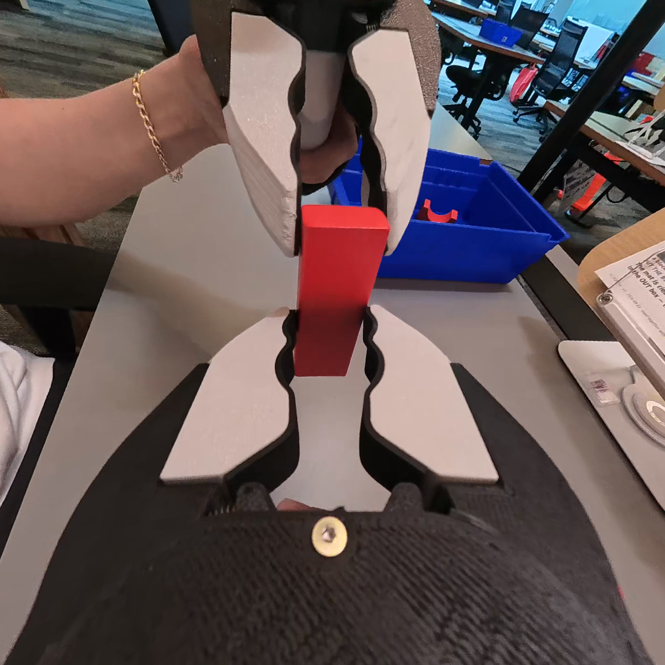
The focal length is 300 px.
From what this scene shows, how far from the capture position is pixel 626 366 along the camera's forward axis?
0.426 metres

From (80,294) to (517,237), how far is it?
53.2 centimetres

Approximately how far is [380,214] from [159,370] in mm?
258

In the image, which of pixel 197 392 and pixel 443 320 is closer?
pixel 197 392

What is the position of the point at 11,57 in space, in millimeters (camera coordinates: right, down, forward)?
(-2298, -1966, 2078)

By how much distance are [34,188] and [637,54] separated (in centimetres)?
98.5

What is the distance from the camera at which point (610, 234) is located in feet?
8.440

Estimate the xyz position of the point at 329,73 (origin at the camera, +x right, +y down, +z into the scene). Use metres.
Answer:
(-0.002, -0.124, 0.141)

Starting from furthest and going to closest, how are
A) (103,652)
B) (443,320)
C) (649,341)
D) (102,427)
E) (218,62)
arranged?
1. (443,320)
2. (649,341)
3. (102,427)
4. (218,62)
5. (103,652)

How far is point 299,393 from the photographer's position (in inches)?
11.61

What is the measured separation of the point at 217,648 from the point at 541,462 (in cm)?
6.7

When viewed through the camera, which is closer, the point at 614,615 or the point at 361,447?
the point at 614,615

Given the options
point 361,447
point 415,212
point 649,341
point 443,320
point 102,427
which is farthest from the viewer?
point 415,212

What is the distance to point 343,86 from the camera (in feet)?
0.405

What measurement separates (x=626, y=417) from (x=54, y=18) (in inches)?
188.51

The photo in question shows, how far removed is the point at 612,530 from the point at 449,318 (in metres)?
0.259

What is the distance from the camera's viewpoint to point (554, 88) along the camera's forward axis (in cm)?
365.4

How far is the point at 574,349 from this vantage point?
42.3cm

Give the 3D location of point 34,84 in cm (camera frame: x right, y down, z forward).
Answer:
(-198.2, -165.1, 193.6)

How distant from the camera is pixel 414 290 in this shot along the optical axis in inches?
16.84

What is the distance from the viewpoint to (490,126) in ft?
12.443

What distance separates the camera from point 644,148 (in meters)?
1.452
